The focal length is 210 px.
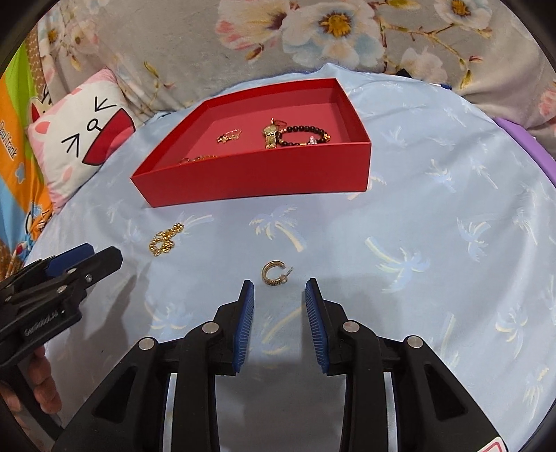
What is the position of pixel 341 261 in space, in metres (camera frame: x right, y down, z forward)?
(0.042, 0.019, 0.141)

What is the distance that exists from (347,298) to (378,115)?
0.275 m

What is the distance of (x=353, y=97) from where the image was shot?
300 millimetres

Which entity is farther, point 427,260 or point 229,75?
point 229,75

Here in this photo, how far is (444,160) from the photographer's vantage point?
185mm

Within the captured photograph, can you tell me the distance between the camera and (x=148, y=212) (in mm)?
222

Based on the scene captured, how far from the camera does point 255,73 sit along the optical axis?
1.366ft

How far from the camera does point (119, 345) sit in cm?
12.2

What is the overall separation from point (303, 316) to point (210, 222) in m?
0.119

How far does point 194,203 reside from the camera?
21.2cm

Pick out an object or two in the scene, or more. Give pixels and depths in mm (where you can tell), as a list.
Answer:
- red tray (257,177): 179 mm
- hoop earring (273,274)

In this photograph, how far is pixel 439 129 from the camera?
0.752 ft

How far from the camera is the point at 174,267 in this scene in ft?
0.535

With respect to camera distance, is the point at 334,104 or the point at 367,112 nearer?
the point at 367,112

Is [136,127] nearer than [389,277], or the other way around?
[389,277]

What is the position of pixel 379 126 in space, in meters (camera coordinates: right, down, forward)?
(0.136, -0.146, 0.243)

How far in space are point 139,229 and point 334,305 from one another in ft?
0.712

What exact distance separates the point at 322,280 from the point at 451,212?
134 millimetres
